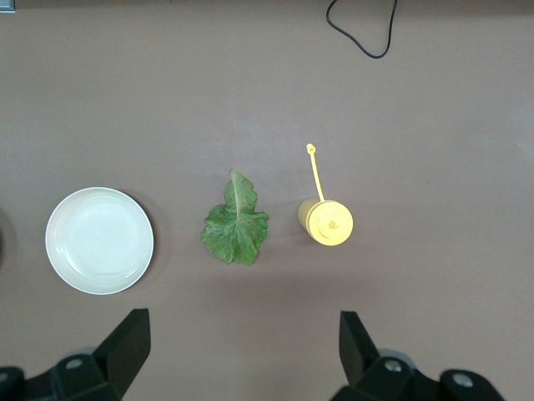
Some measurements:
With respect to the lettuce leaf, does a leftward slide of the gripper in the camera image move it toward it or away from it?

toward it

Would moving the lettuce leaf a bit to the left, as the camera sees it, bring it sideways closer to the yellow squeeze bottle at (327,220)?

no

